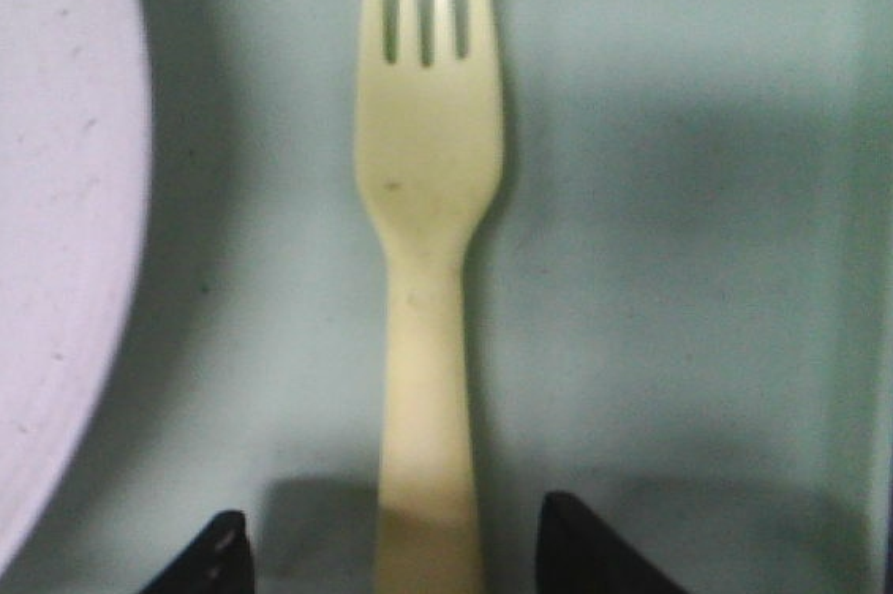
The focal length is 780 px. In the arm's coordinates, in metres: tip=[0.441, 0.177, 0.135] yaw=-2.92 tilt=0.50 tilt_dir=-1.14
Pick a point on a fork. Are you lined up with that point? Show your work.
Fork: at (430, 383)
Going straight down, the gripper lands at: (411, 556)
Error right in the image ≈ 0.004 m
Error up in the image ≈ 0.028 m
Image right, in the arm's axes = (cos(yaw), sin(yaw)) = (cos(-2.92), sin(-2.92)) = (-0.976, -0.220)
Image up, in the arm's axes = (-sin(yaw), cos(yaw)) = (0.220, -0.976)
Move = error right · image right + error up · image up = 0.004 · (-0.976, -0.220) + 0.028 · (0.220, -0.976) = (0.002, -0.028) m
Target = tip + move = (0.441, 0.177) + (0.002, -0.028) = (0.443, 0.149) m
Distance to move = √(0.002² + (-0.028)²) = 0.028 m
Lined up (within 0.02 m)? 0.028 ≥ 0.02, so no
